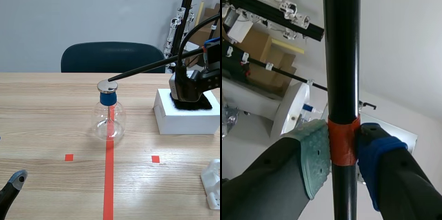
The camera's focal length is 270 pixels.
camera depth of the surface at column 274, row 134: 215cm
deeper of the surface at column 230, row 5 and the surface at column 274, row 79: The surface at column 274, row 79
direct distance the surface at column 367, row 93–the surface at column 230, row 5: 135cm
the surface at column 229, row 109 / the surface at column 255, row 33 distance: 61cm
